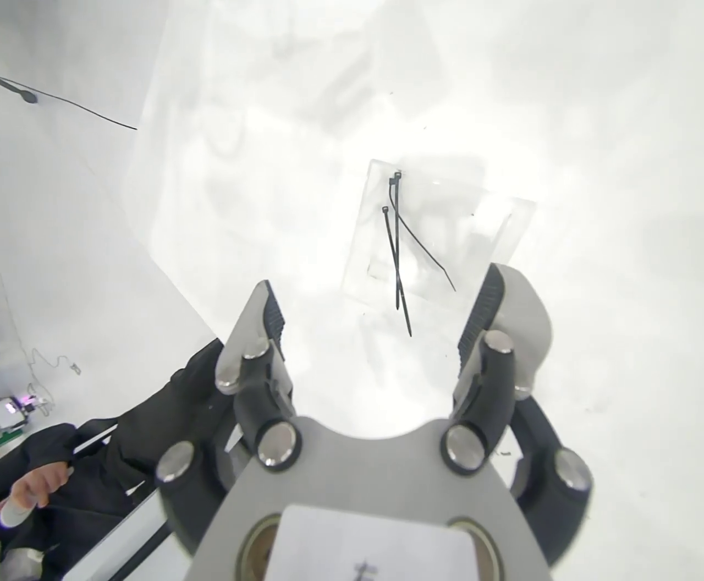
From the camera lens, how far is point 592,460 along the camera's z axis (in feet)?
0.596

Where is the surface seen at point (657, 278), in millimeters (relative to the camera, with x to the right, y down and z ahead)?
(164, 4, 141)

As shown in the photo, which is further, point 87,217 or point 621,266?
point 87,217

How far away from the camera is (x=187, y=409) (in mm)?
668

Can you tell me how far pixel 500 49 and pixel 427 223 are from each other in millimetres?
105

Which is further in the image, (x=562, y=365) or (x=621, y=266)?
(x=562, y=365)

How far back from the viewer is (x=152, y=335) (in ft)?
5.377

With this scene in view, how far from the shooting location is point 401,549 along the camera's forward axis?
43 millimetres

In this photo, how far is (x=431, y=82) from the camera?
15.5 cm

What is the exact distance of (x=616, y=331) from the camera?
0.155 m

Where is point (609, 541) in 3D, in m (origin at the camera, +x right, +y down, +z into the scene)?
(0.189, 0.216, 0.193)

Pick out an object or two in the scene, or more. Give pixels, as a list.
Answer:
- clear flat tray (484, 230)

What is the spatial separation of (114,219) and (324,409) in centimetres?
194.0

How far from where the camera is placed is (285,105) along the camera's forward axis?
0.193m

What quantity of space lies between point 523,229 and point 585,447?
0.169m

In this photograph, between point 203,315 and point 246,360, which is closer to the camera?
point 246,360

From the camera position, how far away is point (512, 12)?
0.439 ft

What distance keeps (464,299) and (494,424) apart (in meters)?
0.129
